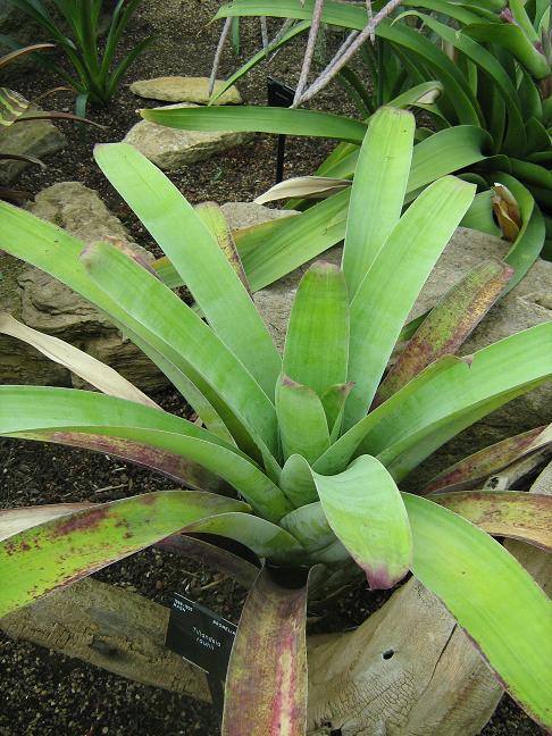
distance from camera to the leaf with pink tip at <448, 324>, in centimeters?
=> 145.4 centimeters
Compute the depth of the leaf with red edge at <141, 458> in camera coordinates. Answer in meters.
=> 1.373 meters
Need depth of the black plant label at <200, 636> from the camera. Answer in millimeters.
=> 1429 millimeters
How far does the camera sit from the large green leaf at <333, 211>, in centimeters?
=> 186.2 centimeters
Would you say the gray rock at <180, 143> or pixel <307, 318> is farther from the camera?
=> the gray rock at <180, 143>
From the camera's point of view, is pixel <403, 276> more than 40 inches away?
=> yes
